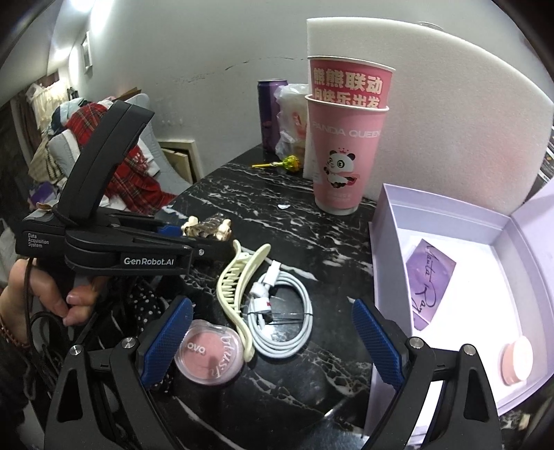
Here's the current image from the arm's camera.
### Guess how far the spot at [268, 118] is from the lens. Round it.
Approximately 34 cm.

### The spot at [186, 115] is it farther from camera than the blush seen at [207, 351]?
Yes.

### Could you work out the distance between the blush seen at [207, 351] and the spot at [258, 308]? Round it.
Approximately 5 cm.

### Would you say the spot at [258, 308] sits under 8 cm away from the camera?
No.

